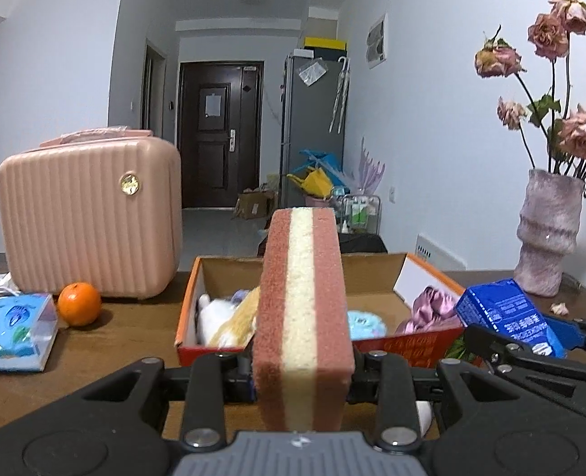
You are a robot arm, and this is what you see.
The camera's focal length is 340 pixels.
Range to the wooden table @ column 124, row 338?

about 14.6 inches

Tell me the distance from the camera to pixel column 385, row 270.

about 20.5 inches

Could you tell me how far apart the bunched pink satin cloth @ column 432, row 309 and pixel column 71, row 94 really are?

about 115.2 inches

Next: pixel column 294, row 171 or the orange fruit @ column 79, row 304, which is closer to the camera?

the orange fruit @ column 79, row 304

Are the camera and the bunched pink satin cloth @ column 432, row 309 more than 20 inches apart? Reply YES or NO.

NO

Could you estimate how far the ribbed pink hard-shell case @ column 90, row 217 is from the camera?

about 16.1 inches

What depth does the camera see pixel column 556, row 107 at?

about 14.6 inches

Is the distance from the camera to pixel column 192, row 22 smaller than the distance from the camera to pixel column 570, row 375? Reply YES or NO.

NO

